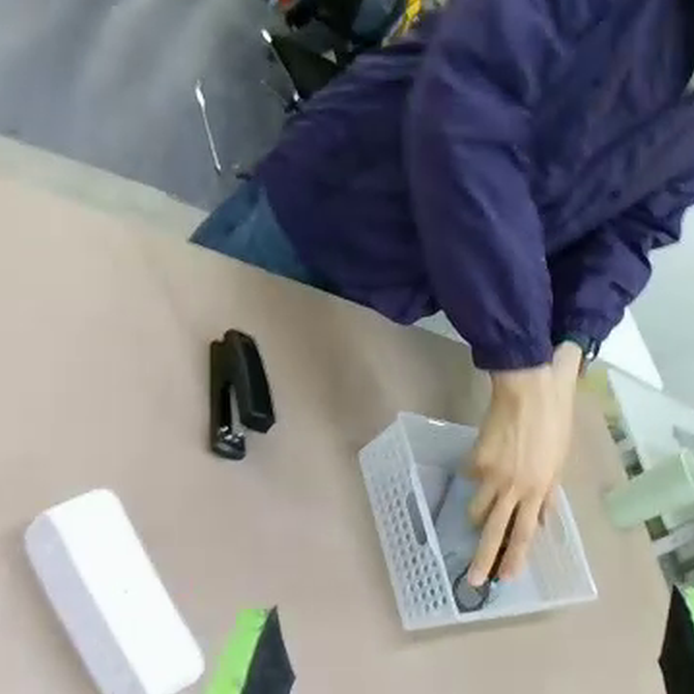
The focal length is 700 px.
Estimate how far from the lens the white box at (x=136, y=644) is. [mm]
Approximately 369 mm.
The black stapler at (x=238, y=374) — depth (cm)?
Approximately 58.5 cm.
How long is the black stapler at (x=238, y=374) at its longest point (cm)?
Approximately 11.4 cm.
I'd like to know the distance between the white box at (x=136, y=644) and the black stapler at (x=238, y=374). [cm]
Approximately 27.2 cm.
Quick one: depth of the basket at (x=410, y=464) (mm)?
Approximately 659 mm.
